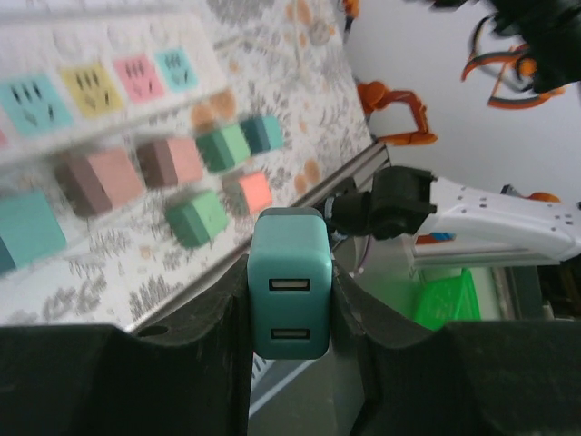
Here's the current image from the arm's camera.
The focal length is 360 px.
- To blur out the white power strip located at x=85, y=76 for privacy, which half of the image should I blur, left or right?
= left
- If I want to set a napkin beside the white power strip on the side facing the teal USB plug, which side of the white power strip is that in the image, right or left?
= right
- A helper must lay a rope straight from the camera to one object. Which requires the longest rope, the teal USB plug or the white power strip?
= the white power strip
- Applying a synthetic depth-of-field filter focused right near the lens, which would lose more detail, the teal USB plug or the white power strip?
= the white power strip
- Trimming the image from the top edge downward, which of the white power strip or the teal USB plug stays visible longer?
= the teal USB plug
